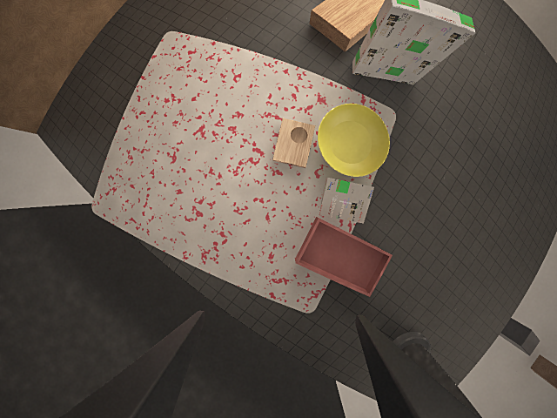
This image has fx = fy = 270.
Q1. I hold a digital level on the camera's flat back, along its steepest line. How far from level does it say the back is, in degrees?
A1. 3

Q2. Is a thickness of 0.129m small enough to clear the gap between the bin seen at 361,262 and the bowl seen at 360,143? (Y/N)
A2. N

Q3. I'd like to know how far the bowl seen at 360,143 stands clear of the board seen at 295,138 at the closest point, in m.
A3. 0.011

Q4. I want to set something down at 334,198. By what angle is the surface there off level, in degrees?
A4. 19

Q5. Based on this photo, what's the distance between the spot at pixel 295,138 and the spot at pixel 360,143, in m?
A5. 0.102

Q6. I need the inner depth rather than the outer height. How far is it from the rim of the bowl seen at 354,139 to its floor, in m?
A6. 0.024

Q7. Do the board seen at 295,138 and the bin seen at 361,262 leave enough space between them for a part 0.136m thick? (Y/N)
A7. N

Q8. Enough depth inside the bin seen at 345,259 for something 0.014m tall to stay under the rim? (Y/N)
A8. Y

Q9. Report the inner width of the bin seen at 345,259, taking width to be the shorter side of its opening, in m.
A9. 0.067

